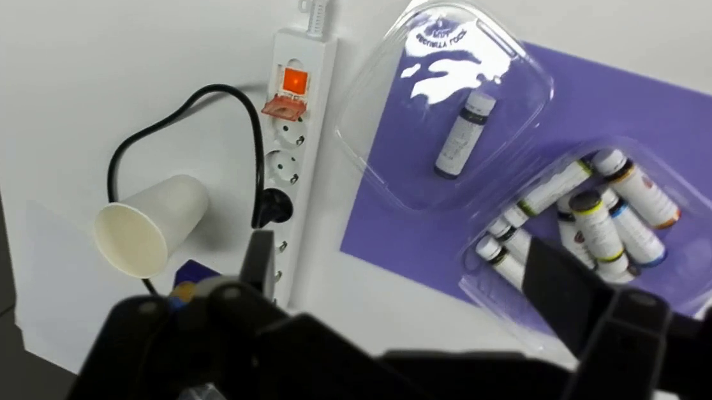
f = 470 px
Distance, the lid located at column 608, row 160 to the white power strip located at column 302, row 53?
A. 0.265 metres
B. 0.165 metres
A

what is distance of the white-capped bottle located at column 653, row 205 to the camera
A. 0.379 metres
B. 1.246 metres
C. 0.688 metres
A

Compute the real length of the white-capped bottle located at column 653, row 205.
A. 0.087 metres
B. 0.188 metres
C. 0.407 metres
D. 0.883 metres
A

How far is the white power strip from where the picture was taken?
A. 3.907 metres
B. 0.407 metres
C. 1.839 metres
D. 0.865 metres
B

